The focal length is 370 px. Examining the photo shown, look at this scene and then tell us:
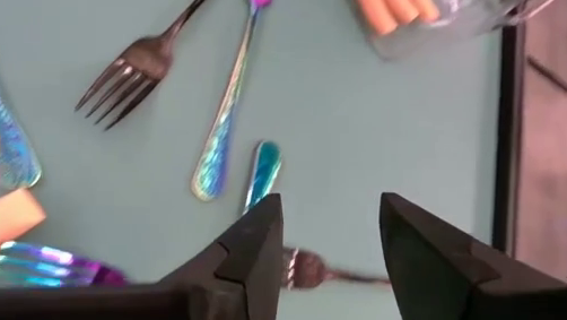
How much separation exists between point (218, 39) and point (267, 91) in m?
0.047

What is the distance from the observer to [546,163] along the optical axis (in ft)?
6.783

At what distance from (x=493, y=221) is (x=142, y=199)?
0.330 m

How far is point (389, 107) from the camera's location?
31.1 cm

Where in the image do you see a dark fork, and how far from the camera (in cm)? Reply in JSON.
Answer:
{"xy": [154, 49], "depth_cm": 21.9}

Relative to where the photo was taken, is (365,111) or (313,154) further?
(365,111)

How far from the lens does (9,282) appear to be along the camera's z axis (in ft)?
0.569

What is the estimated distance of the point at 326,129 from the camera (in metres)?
0.276

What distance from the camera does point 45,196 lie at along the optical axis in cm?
18.6

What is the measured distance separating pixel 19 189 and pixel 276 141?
0.478 ft

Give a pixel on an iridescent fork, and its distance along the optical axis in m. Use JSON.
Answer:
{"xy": [234, 87], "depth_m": 0.243}

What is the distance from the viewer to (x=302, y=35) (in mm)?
276

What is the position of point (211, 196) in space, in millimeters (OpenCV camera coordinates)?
(-44, 22, 226)

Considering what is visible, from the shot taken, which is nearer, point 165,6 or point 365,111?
point 165,6

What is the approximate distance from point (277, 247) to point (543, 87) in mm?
2678

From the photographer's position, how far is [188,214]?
218mm

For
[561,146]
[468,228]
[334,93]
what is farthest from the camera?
[561,146]

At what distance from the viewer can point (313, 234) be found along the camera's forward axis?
258 mm

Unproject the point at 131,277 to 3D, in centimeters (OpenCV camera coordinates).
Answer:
(-8.2, 6.4, 20.0)
